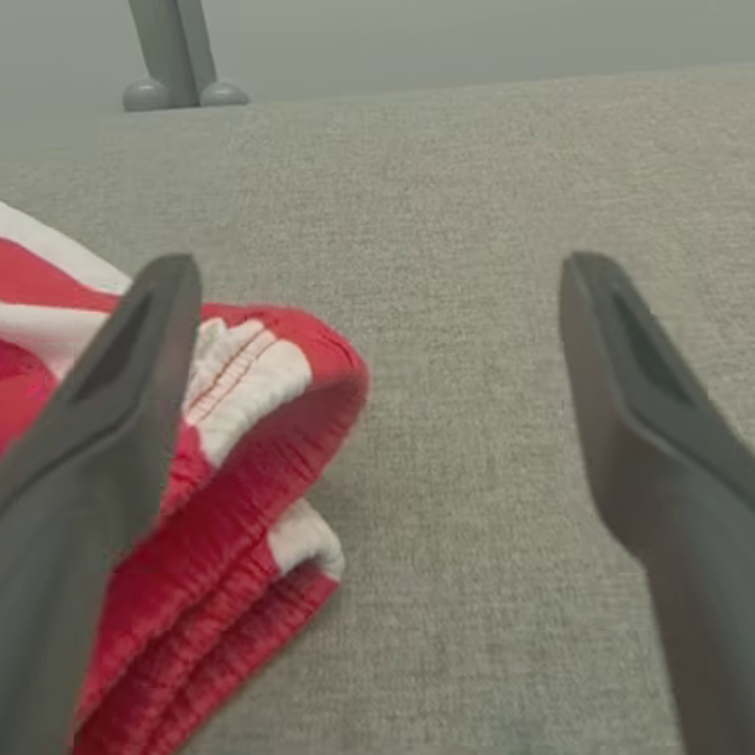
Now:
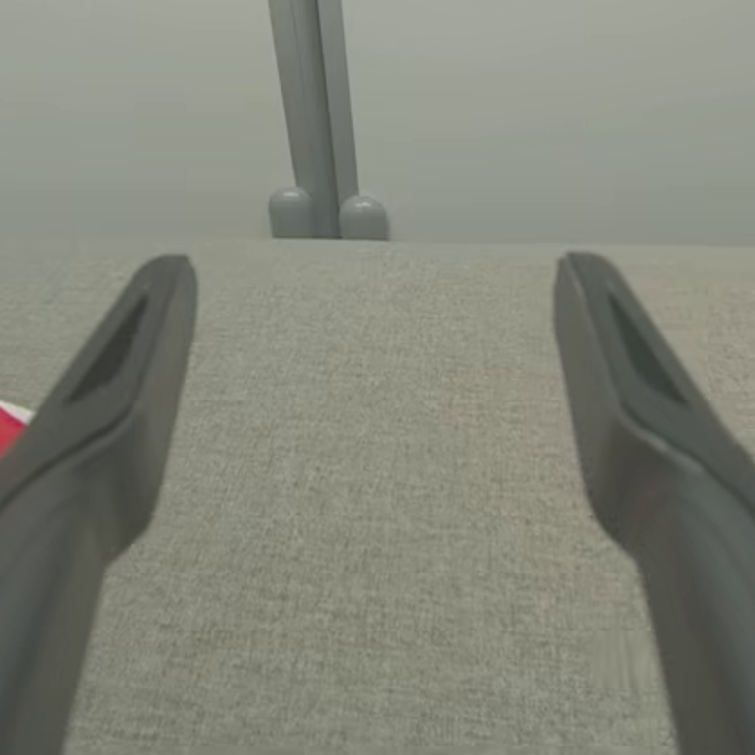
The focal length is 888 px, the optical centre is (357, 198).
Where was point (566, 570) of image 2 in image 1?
[419, 360]
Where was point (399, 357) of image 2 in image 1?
[244, 193]
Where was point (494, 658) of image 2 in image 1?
[347, 449]
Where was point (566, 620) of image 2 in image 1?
[420, 405]
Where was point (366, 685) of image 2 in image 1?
hidden
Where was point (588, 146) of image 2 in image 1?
[443, 5]
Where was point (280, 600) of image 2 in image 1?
hidden
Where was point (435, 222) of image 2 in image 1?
[298, 99]
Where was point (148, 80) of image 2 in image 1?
out of view
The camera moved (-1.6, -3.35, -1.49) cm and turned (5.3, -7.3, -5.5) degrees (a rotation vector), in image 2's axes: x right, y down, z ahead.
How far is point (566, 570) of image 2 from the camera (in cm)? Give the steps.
Match in image 1: (419, 360)
Lens distortion: small
Without the rotation = (419, 360) rotated by (-5.3, 7.3, 5.5) degrees = (516, 461)
Disparity in y = 461 − 570 = -109 px
Pixels from centre = 461 − 198 = 263 px
Depth = (focal length × move down − pixels from centre × move ahead) / disparity = (888 × (-3.35) − 263 × (-1.49)) / (-109) = (-2974.8 − (-391.87)) / (-109) = -2582.93 / (-109) = 23.7 cm
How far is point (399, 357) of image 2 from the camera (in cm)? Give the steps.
Match in image 1: (244, 193)
Lens distortion: small
Without the rotation = (244, 193) rotated by (-5.3, 7.3, 5.5) degrees = (355, 270)
Disparity in y = 270 − 357 = -87 px
Pixels from centre = 270 − 198 = 72 px
Depth = (focal length × move down − pixels from centre × move ahead) / disparity = (888 × (-3.35) − 72 × (-1.49)) / (-87) = (-2974.8 − (-107.28)) / (-87) = -2867.52 / (-87) = 33.0 cm
